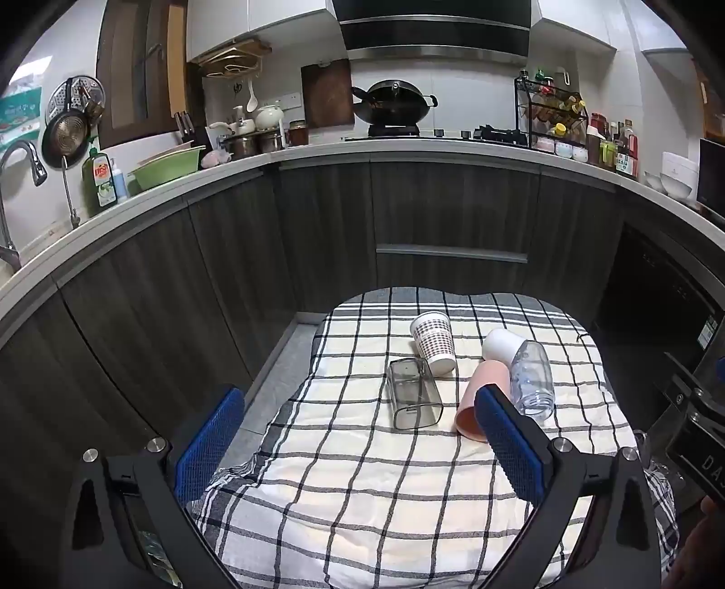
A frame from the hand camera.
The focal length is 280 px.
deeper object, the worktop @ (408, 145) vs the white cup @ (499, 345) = the worktop
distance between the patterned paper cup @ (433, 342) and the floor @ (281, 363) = 86.6cm
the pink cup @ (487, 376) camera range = 35.3cm
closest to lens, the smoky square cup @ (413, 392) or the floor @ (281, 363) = the smoky square cup
